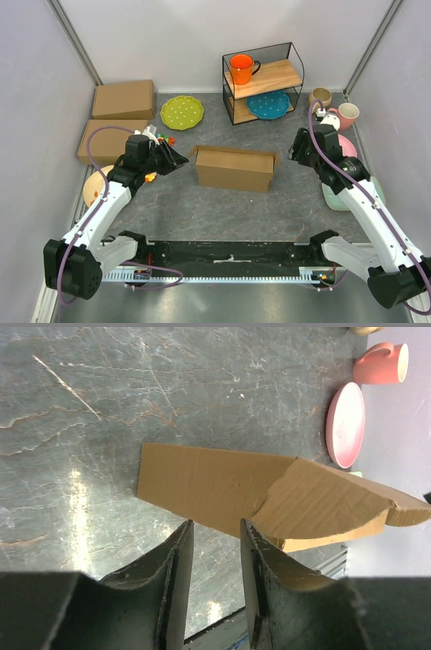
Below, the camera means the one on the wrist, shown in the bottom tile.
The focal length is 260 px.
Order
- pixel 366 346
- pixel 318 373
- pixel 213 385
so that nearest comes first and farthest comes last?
pixel 213 385 < pixel 318 373 < pixel 366 346

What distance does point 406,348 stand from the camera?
0.600 m

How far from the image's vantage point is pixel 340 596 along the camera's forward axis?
33 mm

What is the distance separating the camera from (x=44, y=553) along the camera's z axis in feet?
0.761

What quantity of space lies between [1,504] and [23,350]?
12.1 cm

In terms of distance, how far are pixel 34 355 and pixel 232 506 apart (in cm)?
19.6

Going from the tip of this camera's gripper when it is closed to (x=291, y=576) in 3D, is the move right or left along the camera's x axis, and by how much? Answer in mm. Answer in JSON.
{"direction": "right", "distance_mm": 21}

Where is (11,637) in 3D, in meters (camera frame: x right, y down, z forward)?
(-0.023, 0.017, 0.030)

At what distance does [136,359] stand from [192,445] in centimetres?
11.4

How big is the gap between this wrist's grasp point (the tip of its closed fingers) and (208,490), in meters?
0.061

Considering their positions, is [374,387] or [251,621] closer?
[251,621]

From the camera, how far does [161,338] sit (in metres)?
0.281

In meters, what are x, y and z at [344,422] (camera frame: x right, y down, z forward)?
(0.309, -0.165, 0.647)

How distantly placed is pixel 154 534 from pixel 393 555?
705 mm

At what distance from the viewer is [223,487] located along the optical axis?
0.196 metres

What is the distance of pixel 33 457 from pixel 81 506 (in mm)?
59

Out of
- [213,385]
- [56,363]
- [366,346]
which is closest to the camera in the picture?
[56,363]

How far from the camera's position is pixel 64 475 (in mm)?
234

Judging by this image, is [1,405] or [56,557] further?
[56,557]

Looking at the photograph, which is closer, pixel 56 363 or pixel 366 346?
pixel 56 363

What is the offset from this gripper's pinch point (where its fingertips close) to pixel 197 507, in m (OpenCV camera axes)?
(-0.016, -0.004, 0.067)

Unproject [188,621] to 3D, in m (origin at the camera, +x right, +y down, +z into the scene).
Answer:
(-0.044, 0.188, 0.371)

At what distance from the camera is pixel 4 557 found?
212 millimetres

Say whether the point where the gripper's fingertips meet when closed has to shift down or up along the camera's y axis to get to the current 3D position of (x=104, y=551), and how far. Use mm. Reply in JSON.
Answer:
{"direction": "down", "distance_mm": 46}

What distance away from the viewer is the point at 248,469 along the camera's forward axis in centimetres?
18.0

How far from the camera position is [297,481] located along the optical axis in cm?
15.1

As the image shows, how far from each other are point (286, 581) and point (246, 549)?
1.92 inches
